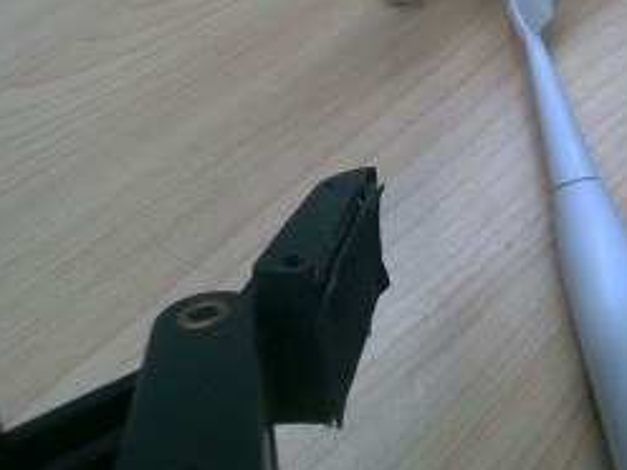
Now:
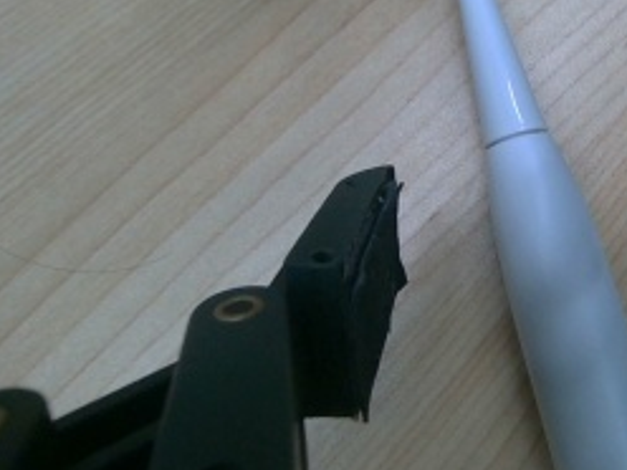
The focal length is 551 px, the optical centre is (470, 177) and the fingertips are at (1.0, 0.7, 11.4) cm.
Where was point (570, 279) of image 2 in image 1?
[618, 287]
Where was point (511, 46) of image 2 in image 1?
[571, 116]
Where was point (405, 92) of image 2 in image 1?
[488, 150]
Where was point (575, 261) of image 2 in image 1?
[622, 275]
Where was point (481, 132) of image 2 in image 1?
[548, 180]
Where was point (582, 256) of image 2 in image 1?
out of view
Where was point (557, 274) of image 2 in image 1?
[608, 283]
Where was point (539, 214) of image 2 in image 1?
[594, 241]
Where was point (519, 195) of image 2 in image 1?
[578, 227]
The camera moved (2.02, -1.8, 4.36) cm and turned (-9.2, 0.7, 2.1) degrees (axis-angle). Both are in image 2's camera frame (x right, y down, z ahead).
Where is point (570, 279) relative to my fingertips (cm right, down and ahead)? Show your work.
In image 1: (618, 287)
Lens distortion: small
Without the rotation = (618, 287) rotated by (9.2, -0.7, -2.1) degrees = (610, 192)
Shift in y = 192 - 279 = -87 px
Pixels from centre = 192 - 177 = 15 px
Depth = (focal length · move down - pixels from centre · move ahead) / shift = (551 · (-1.8) - 15 · 4.36) / (-87) = (-991.8 - 65.4) / (-87) = -1057.2 / (-87) = 12.2 cm
Right of the camera = (x - centre x) · depth / focal length = (570 - 470) · 12.2 / 551 = 2.2 cm
Down from the camera = (y - centre y) · depth / focal length = (279 - 177) · 12.2 / 551 = 2.3 cm
Offset = (right, down, depth) - fingertips = (2.2, 2.3, 12.2) - (1.0, 0.7, 11.4) = (1.2, 1.6, 0.8) cm
Between the fingers? maybe
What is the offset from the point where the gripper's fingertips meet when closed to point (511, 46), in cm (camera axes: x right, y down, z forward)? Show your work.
In image 1: (571, 116)
Lens distortion: small
Without the rotation = (571, 116) rotated by (9.2, -0.7, -2.1) degrees = (563, 21)
Shift in x = 563 - 511 = 52 px
Pixels from centre = 563 - 470 = 93 px
Depth = (focal length · move right - pixels from centre · move ahead) / shift = (551 · 2.02 - 93 · 4.36) / 52 = (1113.02 - 405.48) / 52 = 707.54 / 52 = 13.6 cm
Right of the camera = (x - centre x) · depth / focal length = (511 - 470) · 13.6 / 551 = 1.0 cm
Down from the camera = (y - centre y) · depth / focal length = (46 - 177) · 13.6 / 551 = -3.2 cm
Offset = (right, down, depth) - fingertips = (1.0, -3.2, 13.6) - (1.0, 0.7, 11.4) = (0.0, -3.9, 2.2) cm
Between the fingers? no
